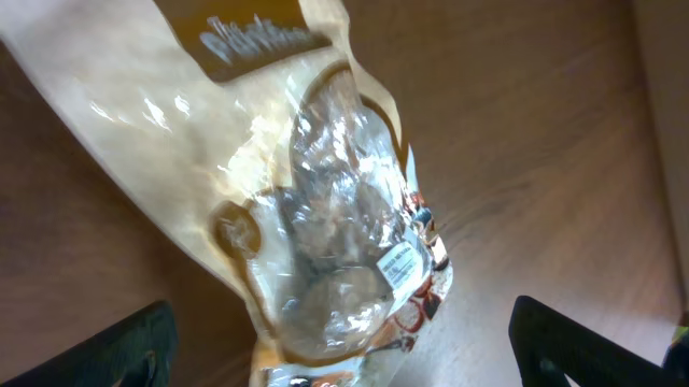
Given pixel (565, 180) and pixel (56, 253), return the one farther from the camera.
Pixel (565, 180)

How far is pixel (517, 155) from me, looking through this camera?
Approximately 30.3 cm

How far does pixel (464, 366) lie from the point of view of this shot?
Approximately 25.5 cm

Which has more distance from the camera: pixel (26, 262) or pixel (602, 169)?
Pixel (602, 169)

Give me the depth of pixel (167, 287).
Approximately 15.1 cm

